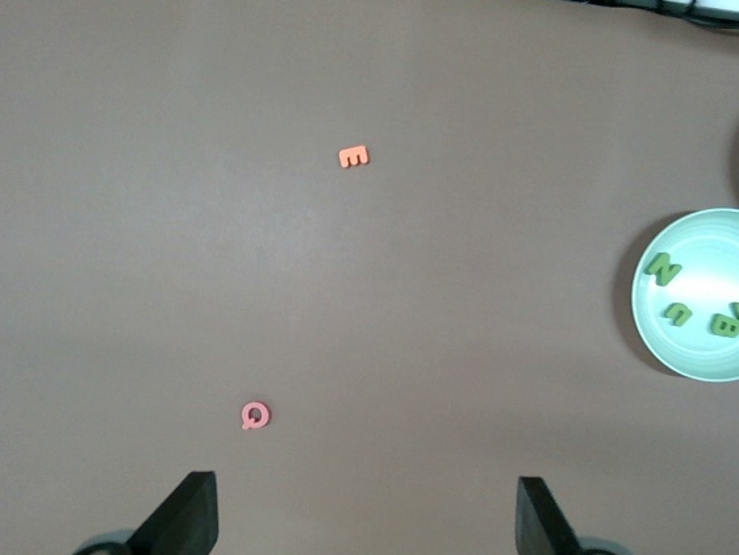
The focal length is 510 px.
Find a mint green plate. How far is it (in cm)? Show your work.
Pixel: (733, 255)
Opposite edges: (719, 209), (719, 380)
Size in pixels = 380 − 209 = 171 px
Physical size ≈ 19.6 cm
Distance = focal length × physical size ÷ size in pixels = 510 × 19.6 ÷ 171 = 58.5 cm
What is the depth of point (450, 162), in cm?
60.5
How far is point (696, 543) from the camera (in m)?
0.616
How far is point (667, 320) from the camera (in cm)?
60.1
